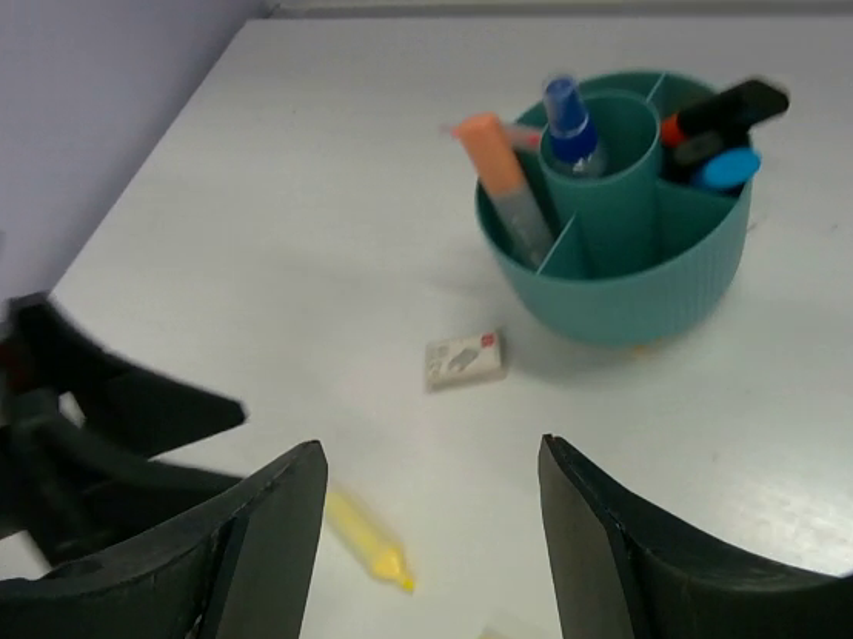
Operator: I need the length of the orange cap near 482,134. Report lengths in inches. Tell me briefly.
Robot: I'd put the orange cap near 482,134 at 1.7 inches.
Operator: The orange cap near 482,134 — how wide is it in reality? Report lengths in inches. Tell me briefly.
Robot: Looks like 0.9 inches.
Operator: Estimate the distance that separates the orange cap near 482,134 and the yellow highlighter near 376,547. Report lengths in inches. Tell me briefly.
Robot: They're about 9.8 inches apart.
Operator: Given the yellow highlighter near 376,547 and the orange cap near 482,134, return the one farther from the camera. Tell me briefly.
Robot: The yellow highlighter is more distant.
